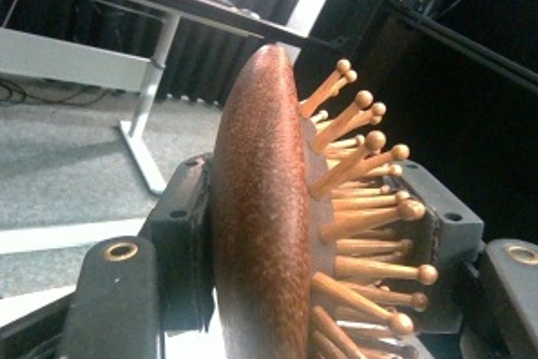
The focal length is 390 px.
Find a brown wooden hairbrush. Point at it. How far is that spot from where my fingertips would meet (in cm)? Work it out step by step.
Where the fingertips would meet: pixel (294, 198), depth ≈ 11.4 cm
Brown wooden hairbrush: pixel (299, 256), depth ≈ 7.2 cm
Forward = object depth - fingertip depth = 7.2 - 11.4 = -4.2 cm
Right of the fingertips ≈ -0.2 cm
Down from the fingertips ≈ 0.8 cm
Total distance = √(forward² + right² + down²) = √((-4.2)² + (-0.2)² + 0.8²) = 4.3 cm
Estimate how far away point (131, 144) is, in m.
1.713
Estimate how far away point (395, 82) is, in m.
1.327
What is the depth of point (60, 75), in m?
1.471
